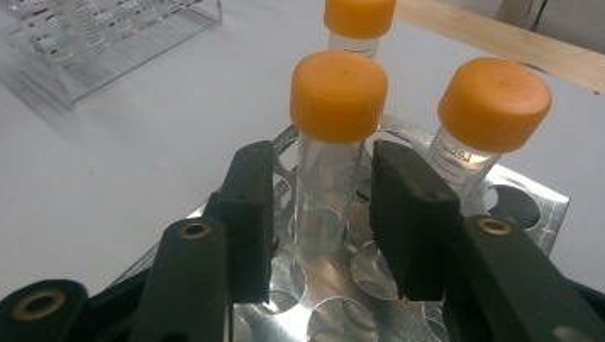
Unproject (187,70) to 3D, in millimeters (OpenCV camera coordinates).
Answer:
(-93, -81, 296)

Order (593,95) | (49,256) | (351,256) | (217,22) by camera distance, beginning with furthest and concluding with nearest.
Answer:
1. (217,22)
2. (593,95)
3. (49,256)
4. (351,256)

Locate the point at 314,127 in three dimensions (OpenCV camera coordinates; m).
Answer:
(0.003, -0.009, 0.079)

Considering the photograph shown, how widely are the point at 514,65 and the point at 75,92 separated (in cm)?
28.8

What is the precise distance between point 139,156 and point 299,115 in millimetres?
188

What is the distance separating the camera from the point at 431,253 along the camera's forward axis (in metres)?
0.074

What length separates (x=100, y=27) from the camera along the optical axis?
263 mm

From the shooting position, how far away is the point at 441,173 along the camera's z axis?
8.8cm

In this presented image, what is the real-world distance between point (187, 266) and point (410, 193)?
0.045 m

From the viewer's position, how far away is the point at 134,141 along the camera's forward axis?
0.804 ft

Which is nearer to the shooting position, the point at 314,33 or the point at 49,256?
the point at 49,256

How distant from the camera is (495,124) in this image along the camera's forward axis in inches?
3.06

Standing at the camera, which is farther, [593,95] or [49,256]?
[593,95]

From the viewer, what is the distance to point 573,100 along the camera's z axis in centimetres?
27.8

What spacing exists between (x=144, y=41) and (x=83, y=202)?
164 mm

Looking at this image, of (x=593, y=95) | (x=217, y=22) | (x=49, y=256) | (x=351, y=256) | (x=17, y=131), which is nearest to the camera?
(x=351, y=256)

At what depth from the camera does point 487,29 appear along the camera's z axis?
0.385 metres

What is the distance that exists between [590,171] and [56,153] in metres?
0.343

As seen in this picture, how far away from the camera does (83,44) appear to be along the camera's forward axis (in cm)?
25.7

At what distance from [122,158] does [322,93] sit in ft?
0.658

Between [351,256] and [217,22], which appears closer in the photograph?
[351,256]

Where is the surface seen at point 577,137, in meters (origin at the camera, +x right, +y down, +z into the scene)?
(0.187, -0.023, 0.253)

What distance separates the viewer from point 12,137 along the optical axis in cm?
24.5
